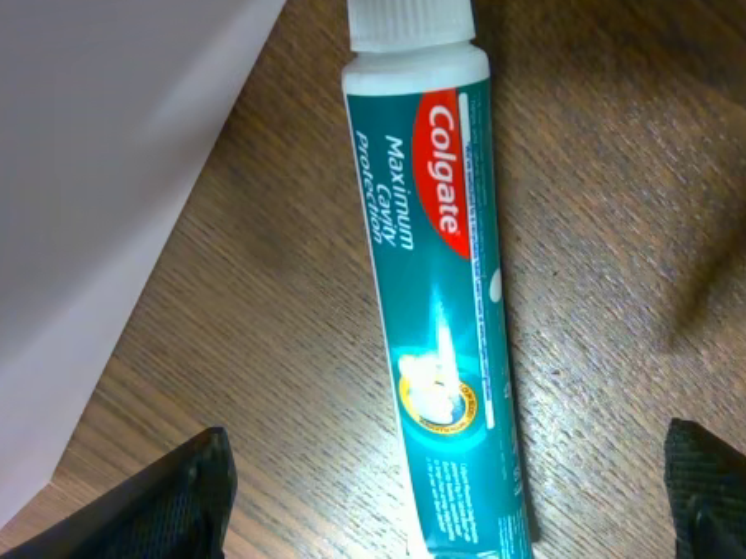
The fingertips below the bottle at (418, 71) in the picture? Yes.
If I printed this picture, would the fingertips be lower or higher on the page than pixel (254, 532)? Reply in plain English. The fingertips are higher in the picture.
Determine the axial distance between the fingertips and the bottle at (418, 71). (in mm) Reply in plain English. Only counting the approach direction, the bottle is forward of the fingertip plane by 6 mm.
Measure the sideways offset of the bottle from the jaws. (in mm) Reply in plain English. Measured sideways from the fingers, the position of the bottle is 2 mm to the left.
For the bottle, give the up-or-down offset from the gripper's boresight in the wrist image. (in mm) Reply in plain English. In gripper coordinates, the vertical delta from the gripper's pointing axis to the bottle is 64 mm up.
